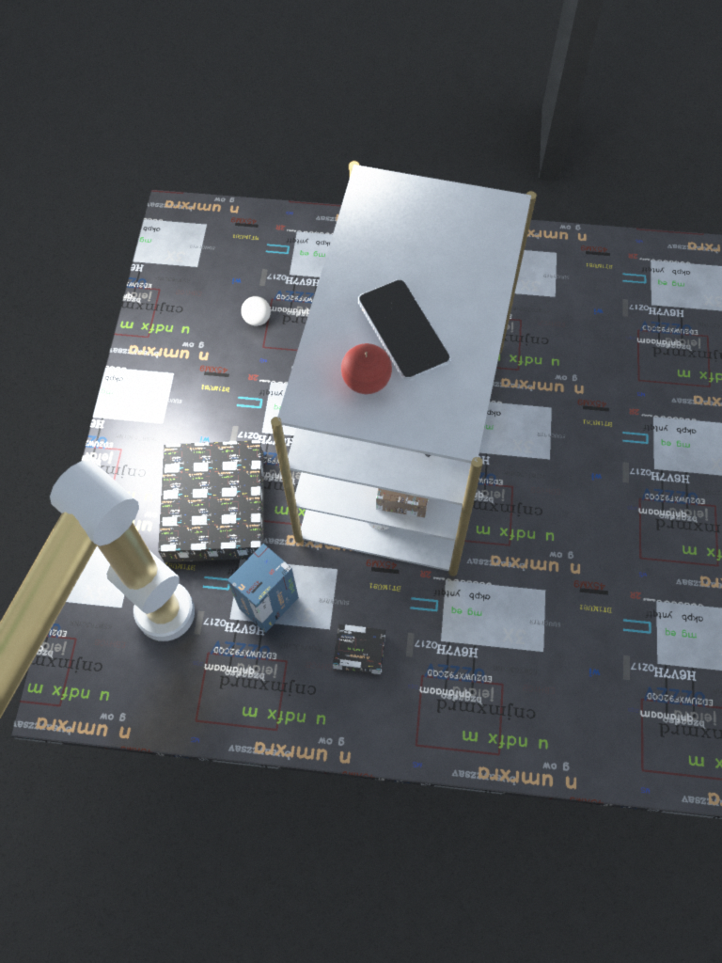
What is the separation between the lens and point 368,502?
1605 millimetres

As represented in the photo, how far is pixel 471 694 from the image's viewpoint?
162.3 cm

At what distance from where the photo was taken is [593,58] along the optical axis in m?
3.288

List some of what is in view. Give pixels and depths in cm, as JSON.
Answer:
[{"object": "phone", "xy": [404, 330], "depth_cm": 139.2}]

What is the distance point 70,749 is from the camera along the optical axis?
2.348 m

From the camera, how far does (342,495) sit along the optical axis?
1.612 meters

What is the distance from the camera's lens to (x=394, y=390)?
136.0cm

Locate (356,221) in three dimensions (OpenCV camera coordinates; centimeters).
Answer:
(-0.6, -39.7, 148.6)

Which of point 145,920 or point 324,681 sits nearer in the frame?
point 324,681

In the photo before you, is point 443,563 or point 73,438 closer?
point 443,563

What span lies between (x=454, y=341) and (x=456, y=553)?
387 mm

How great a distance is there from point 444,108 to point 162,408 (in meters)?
1.848

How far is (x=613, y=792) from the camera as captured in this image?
61.21 inches

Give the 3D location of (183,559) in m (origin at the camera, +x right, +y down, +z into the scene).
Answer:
(-0.313, 0.137, 1.717)

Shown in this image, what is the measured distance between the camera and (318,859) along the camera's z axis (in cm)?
223.7

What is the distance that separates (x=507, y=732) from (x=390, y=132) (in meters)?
2.206

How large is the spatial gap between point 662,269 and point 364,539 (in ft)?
2.780

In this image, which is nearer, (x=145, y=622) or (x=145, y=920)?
(x=145, y=622)
